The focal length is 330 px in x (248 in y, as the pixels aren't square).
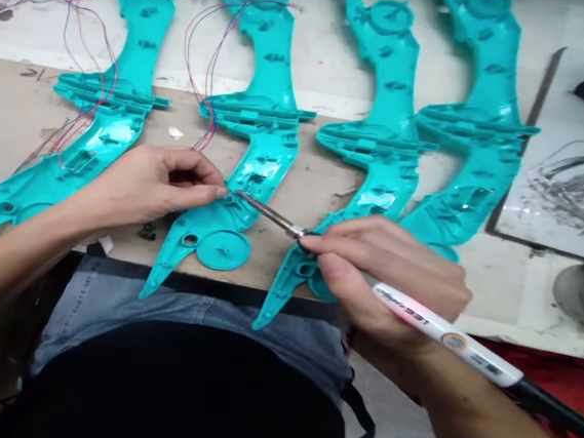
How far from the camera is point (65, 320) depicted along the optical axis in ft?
1.117

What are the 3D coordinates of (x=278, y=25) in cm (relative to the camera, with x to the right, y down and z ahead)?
(-1.1, -23.6, 29.4)

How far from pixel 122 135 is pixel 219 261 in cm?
16.7

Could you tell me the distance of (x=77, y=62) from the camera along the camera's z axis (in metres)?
0.236

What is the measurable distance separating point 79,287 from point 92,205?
0.241 metres

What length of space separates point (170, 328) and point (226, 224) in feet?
2.963

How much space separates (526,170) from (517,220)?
5.7 cm

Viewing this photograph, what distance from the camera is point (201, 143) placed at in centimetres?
24.9

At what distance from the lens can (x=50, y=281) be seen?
429mm

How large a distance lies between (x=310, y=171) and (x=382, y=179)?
0.060 meters

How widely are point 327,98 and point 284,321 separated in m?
0.321

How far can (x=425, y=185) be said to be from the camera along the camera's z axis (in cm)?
33.9

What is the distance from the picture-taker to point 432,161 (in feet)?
1.119

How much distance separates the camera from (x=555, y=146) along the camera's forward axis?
14.04 inches

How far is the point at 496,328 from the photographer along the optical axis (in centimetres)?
34.4

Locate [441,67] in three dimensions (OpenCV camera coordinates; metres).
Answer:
(0.135, -0.193, 0.356)

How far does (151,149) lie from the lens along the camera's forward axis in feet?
0.670

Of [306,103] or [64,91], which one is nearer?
[64,91]

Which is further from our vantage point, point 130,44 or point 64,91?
point 130,44

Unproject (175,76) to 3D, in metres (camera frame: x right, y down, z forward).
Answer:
(-0.105, -0.177, 0.277)
